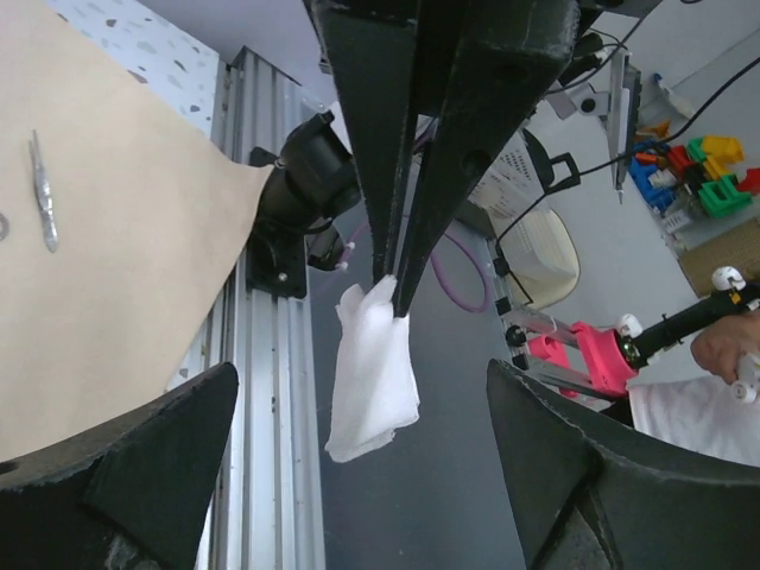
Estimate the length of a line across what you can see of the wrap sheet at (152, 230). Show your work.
True size ≈ 20.7 cm
Endpoints: (10, 230), (248, 230)
Size in pixels = 248 - 10 = 238 px
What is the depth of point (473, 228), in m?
0.931
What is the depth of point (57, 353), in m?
0.320
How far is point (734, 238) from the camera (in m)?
2.009
